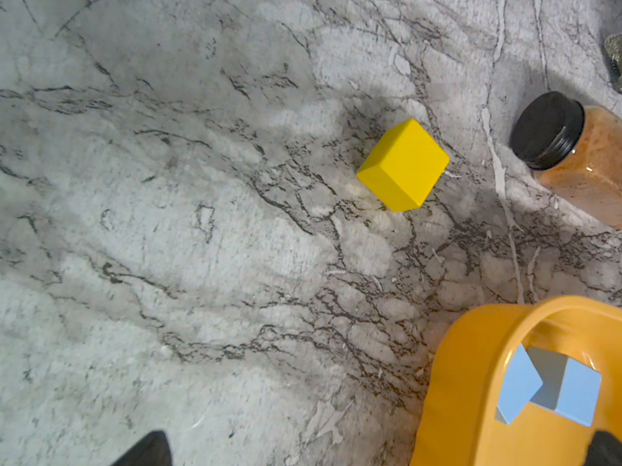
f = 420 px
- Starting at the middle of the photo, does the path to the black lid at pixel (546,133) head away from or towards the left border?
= away from
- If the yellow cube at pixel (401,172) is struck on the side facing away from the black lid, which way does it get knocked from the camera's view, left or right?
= right
